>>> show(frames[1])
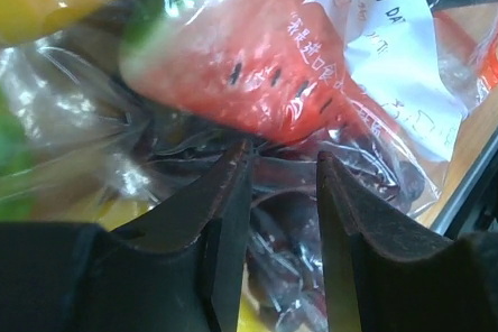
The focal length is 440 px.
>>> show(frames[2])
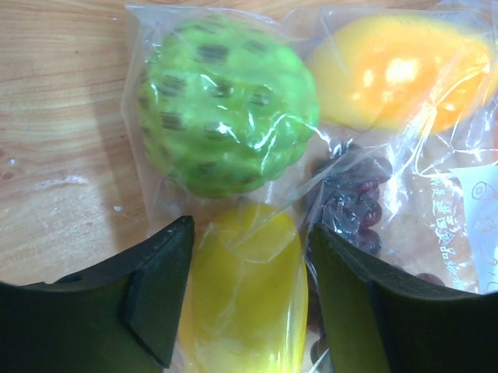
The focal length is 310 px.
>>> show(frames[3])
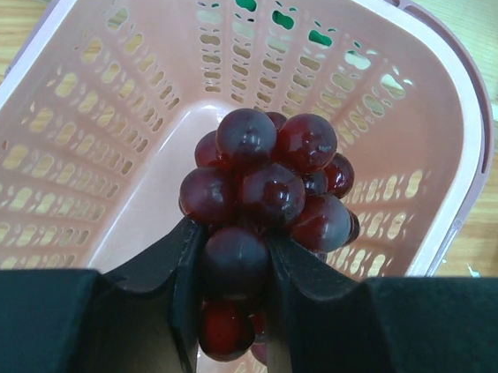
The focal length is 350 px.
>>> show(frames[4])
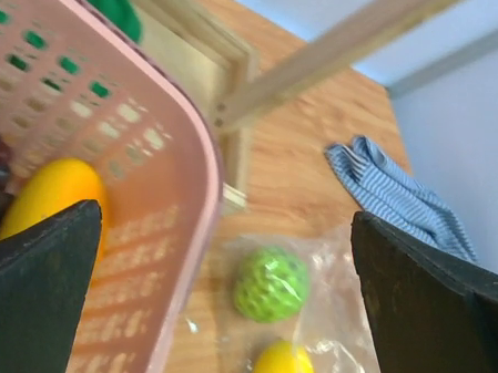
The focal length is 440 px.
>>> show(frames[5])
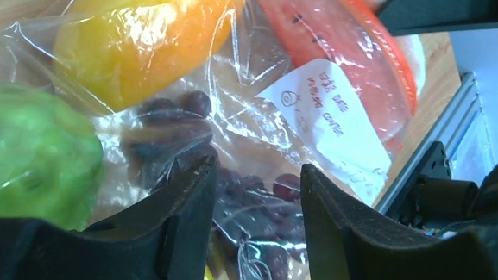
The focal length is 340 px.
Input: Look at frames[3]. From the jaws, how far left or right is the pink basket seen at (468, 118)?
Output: Right by 9.5 cm.
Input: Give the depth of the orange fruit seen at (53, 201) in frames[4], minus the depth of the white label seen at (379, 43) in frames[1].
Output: 10.7 cm.
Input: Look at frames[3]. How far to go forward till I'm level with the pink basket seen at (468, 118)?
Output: About 2.6 cm.
